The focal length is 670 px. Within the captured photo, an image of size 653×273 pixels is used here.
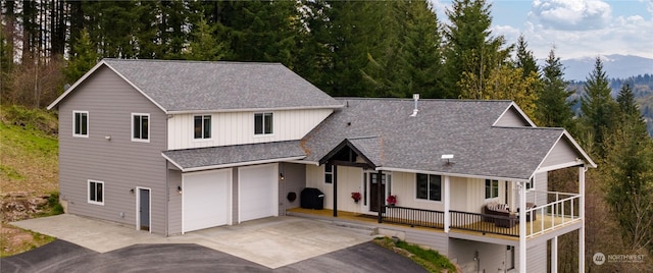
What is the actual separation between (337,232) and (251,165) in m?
4.26

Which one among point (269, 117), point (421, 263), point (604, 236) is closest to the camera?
point (421, 263)

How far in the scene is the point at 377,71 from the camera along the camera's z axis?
47.8 meters

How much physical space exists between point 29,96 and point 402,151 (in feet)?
89.1

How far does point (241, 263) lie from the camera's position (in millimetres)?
19781

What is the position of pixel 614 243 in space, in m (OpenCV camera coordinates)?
(14.48, 5.41, 33.53)

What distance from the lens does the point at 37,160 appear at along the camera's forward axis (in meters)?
32.0

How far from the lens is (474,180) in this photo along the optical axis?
23.4m

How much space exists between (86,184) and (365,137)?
35.2 feet

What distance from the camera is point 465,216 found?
23.1 m

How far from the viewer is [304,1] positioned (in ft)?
168

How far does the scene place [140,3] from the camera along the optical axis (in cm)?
4481

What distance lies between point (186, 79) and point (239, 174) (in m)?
4.25

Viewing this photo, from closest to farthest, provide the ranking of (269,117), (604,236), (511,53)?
(269,117) → (604,236) → (511,53)

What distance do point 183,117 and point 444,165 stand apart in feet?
30.0

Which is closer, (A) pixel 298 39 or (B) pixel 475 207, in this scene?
(B) pixel 475 207

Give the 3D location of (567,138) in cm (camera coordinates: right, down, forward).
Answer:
(838, 5, 2317)

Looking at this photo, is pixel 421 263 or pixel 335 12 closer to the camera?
pixel 421 263

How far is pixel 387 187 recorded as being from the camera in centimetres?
2516

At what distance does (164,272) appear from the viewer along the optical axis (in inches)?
739

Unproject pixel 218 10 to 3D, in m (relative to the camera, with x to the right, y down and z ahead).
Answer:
(-7.68, -8.99, 47.59)

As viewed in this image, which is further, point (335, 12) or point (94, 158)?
point (335, 12)

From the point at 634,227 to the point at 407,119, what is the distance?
16.7 metres
